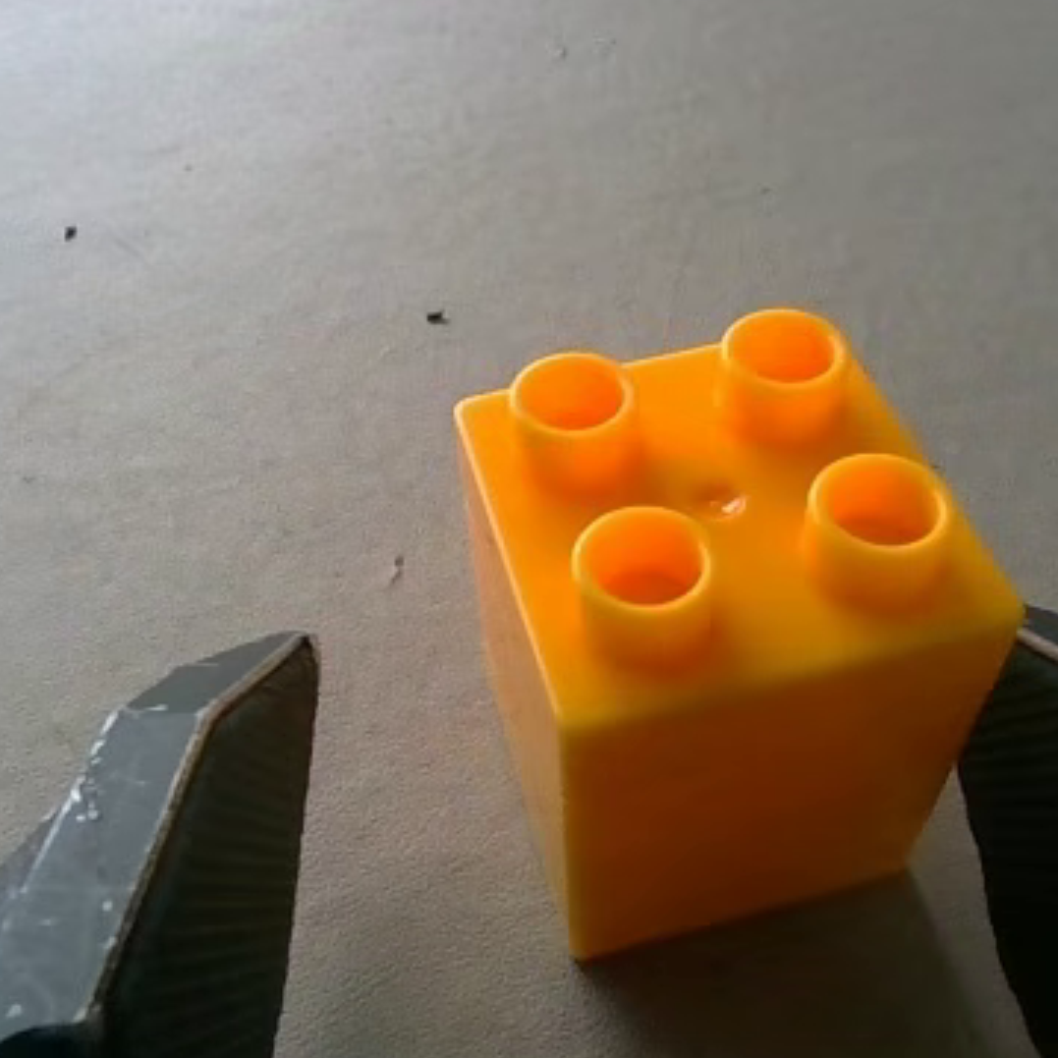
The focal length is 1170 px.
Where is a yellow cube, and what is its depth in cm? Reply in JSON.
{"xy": [752, 617], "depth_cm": 7.5}
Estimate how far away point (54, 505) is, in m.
0.143
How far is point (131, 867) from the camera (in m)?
0.064
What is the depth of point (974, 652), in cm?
7.4
